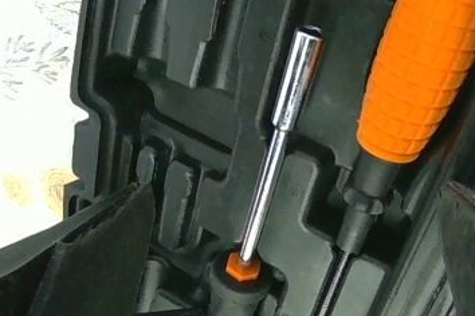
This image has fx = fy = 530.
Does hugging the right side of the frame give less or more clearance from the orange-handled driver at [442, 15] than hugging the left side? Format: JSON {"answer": "less"}
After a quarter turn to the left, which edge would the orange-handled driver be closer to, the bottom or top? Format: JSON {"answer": "top"}
